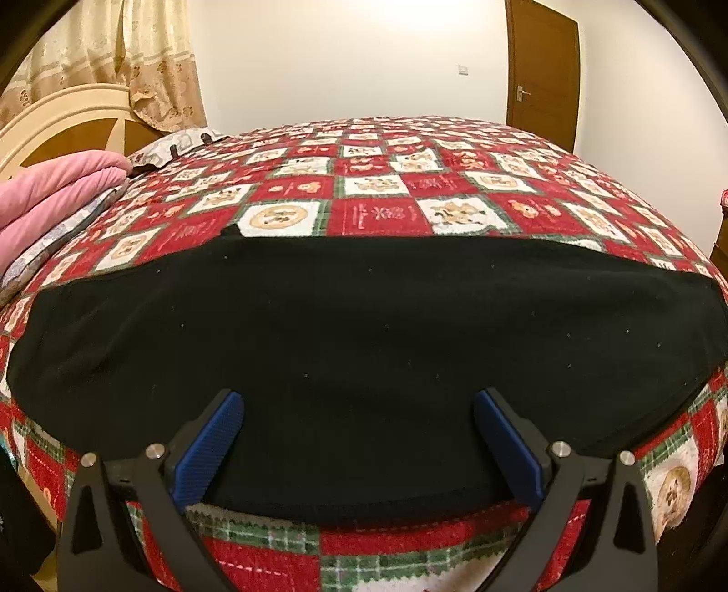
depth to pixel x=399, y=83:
64.3in
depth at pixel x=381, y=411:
4.0in
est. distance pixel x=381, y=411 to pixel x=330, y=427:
0.8in
